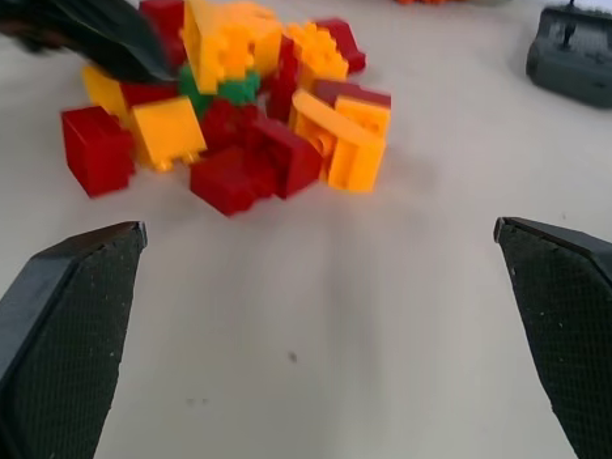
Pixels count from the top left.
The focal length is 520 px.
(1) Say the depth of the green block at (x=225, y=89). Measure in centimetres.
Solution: 28.4cm.
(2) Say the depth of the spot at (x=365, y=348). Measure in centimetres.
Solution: 20.1cm.
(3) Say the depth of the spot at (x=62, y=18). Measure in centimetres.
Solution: 22.8cm.
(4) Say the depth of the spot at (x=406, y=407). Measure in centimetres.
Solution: 18.3cm.
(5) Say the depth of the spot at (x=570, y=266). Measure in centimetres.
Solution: 7.9cm.
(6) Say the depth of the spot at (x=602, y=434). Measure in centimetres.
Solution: 7.2cm.
